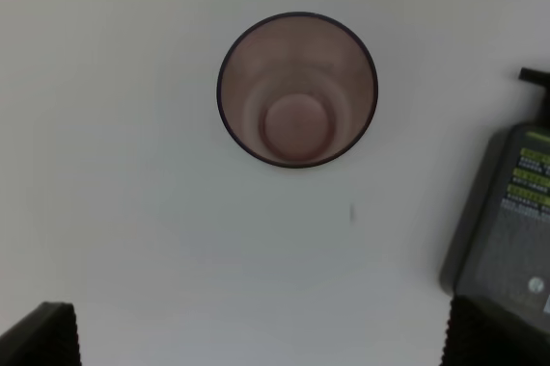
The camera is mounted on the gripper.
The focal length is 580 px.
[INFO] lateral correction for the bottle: right
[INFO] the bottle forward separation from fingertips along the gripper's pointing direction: 16.6 cm
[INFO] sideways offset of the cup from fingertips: right by 2.9 cm
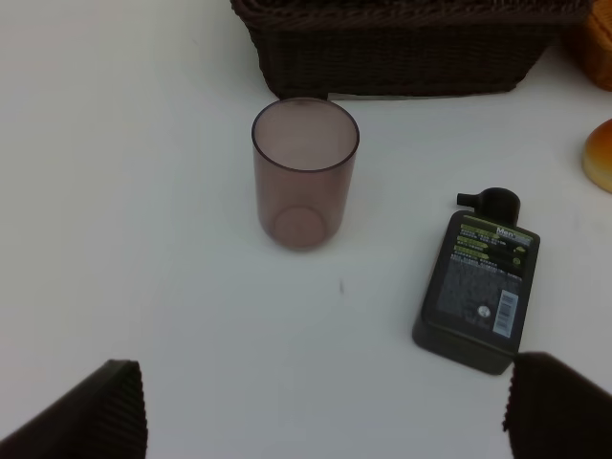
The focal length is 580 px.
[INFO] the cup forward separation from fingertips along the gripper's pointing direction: 23.8 cm
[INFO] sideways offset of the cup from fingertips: left by 0.6 cm
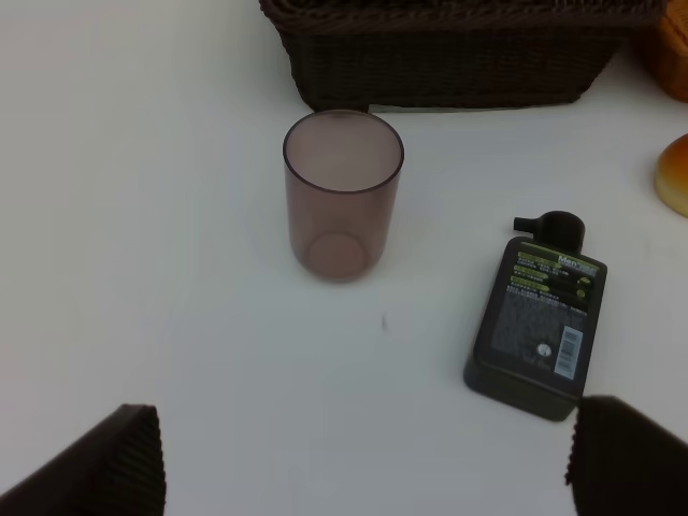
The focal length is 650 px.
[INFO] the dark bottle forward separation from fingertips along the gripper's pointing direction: 24.2 cm
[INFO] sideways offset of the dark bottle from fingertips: right by 11.2 cm
